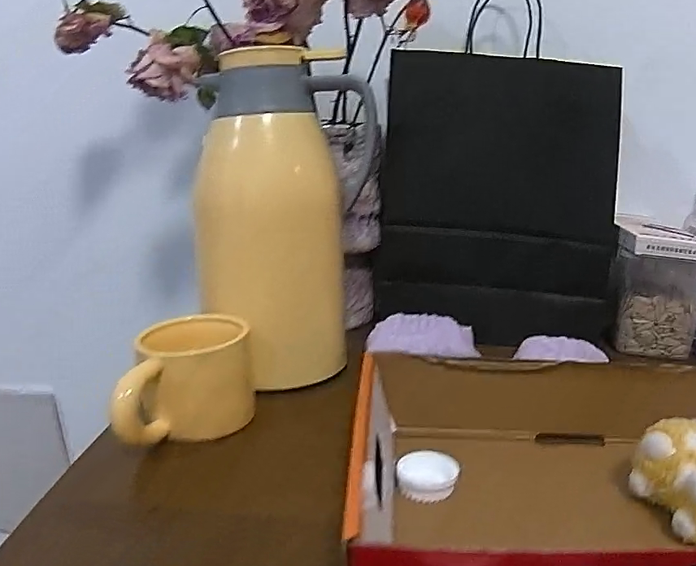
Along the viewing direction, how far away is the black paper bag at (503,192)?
Close to 64.1 centimetres.
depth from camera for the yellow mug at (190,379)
Roughly 44.5 centimetres.
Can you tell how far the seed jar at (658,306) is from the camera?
It's roughly 62.5 centimetres from the lens.
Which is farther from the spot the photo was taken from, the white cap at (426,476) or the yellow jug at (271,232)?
The yellow jug is the more distant one.
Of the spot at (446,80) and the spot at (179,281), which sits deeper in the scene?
The spot at (179,281) is further away.
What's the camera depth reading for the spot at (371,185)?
Roughly 67.3 centimetres.
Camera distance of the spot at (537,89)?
The spot at (537,89) sits about 61.0 centimetres away.
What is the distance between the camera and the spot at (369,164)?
Maybe 64.7 centimetres.
